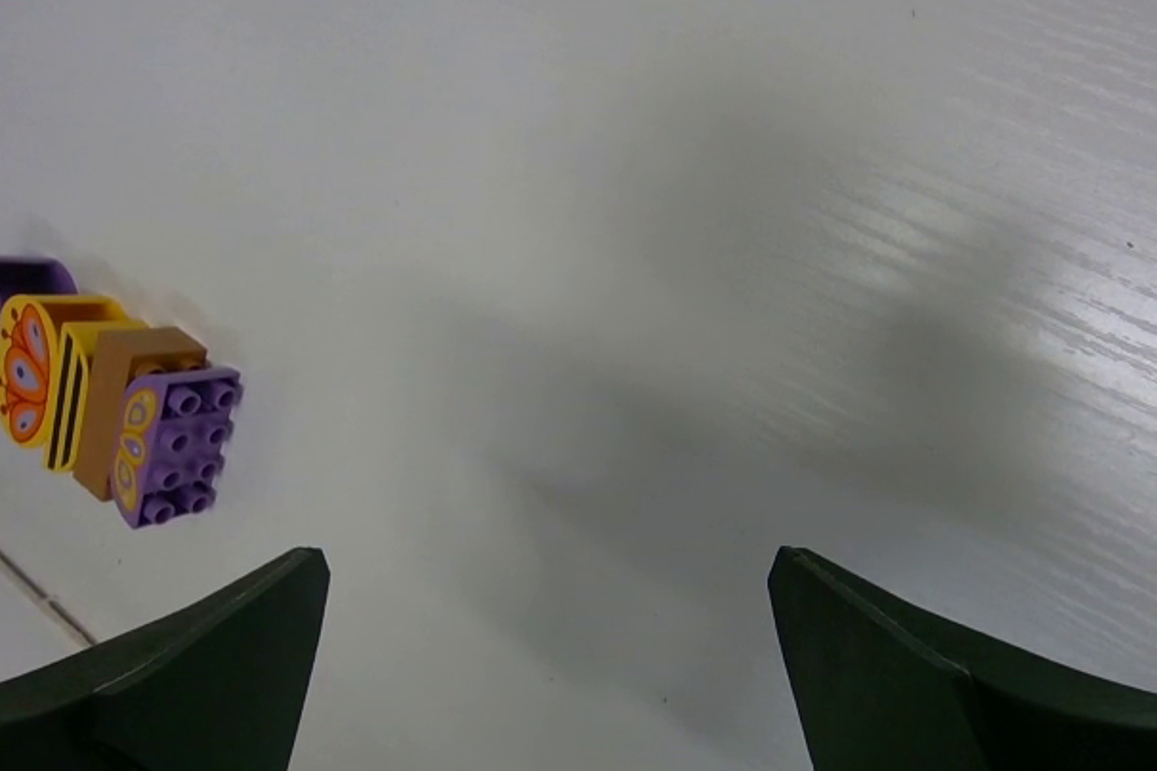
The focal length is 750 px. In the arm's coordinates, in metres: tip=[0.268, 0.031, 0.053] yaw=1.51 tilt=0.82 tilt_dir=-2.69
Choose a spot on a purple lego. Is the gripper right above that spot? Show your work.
Purple lego: at (174, 428)
Going straight down, the gripper lands at: (656, 502)
Offset right in the image: about -0.170 m
Offset up in the image: about 0.014 m
Image right, in the arm's axes = (cos(yaw), sin(yaw)) = (cos(1.51), sin(1.51)) = (0.061, 0.998)
Image up, in the arm's axes = (-sin(yaw), cos(yaw)) = (-0.998, 0.061)
Move = offset right * image right + offset up * image up = -0.170 * (0.061, 0.998) + 0.014 * (-0.998, 0.061) = (-0.024, -0.169) m
Goal = tip + move = (0.268, 0.031) + (-0.024, -0.169) = (0.244, -0.138) m
Length of the move = sqrt((-0.024)^2 + (-0.169)^2) = 0.171 m
Lined up (within 0.02 m)? 0.171 >= 0.02, so no
